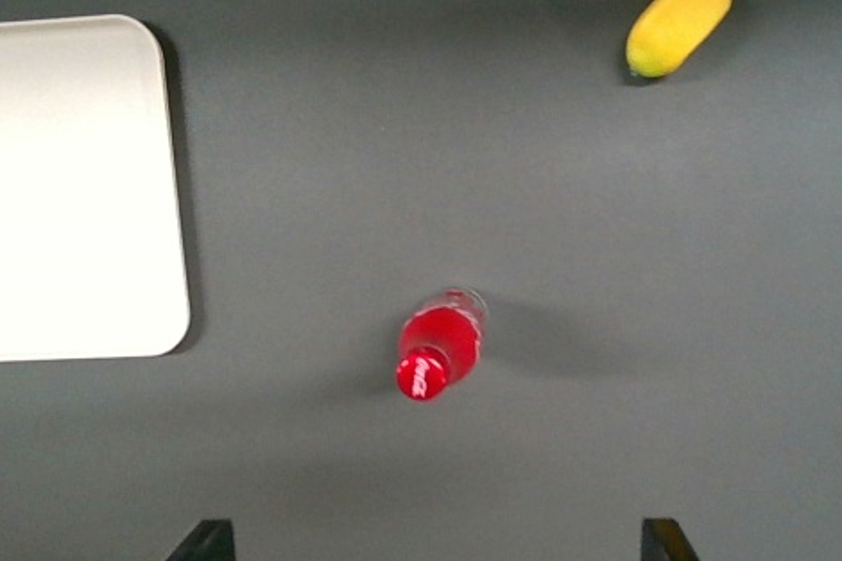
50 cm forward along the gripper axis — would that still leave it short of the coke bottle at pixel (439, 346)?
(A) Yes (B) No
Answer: (B)
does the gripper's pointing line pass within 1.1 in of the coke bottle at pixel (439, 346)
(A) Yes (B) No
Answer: (A)
